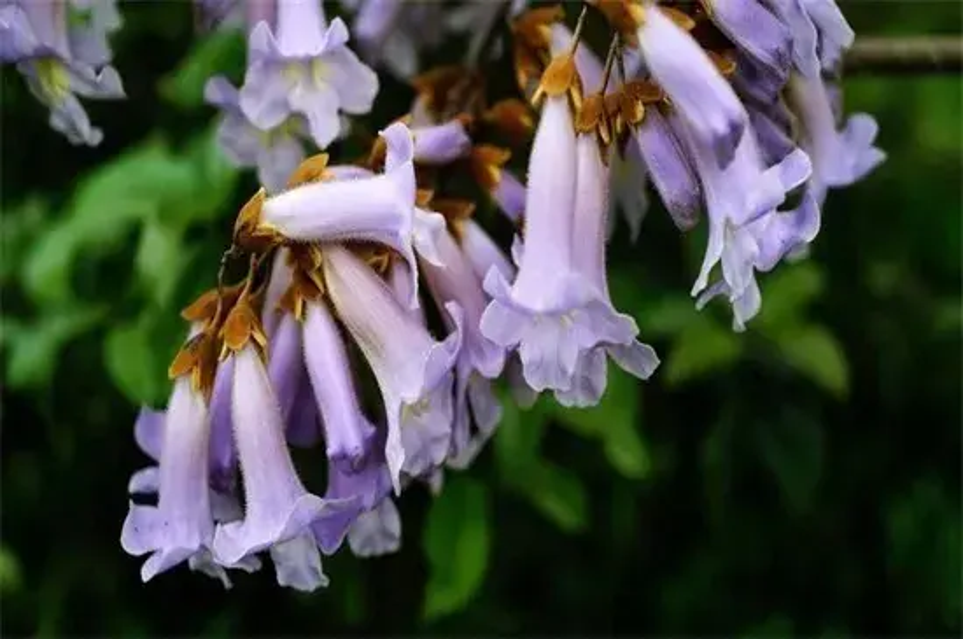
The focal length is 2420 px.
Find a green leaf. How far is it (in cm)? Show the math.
Pixel: (456, 547)
Edge pixels: (443, 615), (466, 478)
Span in pixels = sqrt((466 - 443)**2 + (615 - 478)**2) = 139 px
Physical span ~ 4.1 cm
Distance from the camera = focal length * physical span / span in pixels = 2420 * 4.1 / 139 = 71.4 cm
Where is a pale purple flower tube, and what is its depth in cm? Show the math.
Pixel: (548, 272)
Edge pixels: (545, 387), (552, 97)
Span in pixels = sqrt((552 - 545)**2 + (387 - 97)**2) = 290 px
Physical span ~ 6.3 cm
Distance from the camera = focal length * physical span / span in pixels = 2420 * 6.3 / 290 = 52.6 cm
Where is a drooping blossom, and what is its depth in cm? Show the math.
Pixel: (594, 273)
Edge pixels: (587, 133), (601, 396)
Span in pixels = sqrt((601 - 587)**2 + (396 - 133)**2) = 263 px
Physical span ~ 5.8 cm
Distance from the camera = focal length * physical span / span in pixels = 2420 * 5.8 / 263 = 53.4 cm
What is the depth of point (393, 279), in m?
0.548
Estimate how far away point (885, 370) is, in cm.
85.8
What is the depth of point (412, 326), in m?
0.538
